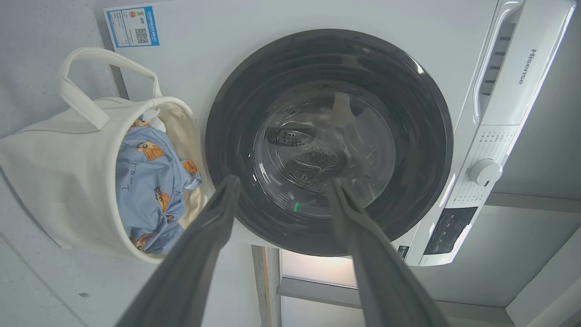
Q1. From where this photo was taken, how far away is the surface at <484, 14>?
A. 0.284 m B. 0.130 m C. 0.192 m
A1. A

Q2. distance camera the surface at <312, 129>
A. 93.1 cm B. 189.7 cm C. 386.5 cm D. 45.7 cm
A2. D

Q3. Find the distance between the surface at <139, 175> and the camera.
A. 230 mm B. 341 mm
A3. B

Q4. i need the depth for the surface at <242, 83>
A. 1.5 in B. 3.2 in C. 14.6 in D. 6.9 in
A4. C

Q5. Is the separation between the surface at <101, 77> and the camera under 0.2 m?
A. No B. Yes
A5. A

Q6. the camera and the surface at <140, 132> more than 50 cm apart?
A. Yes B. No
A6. B

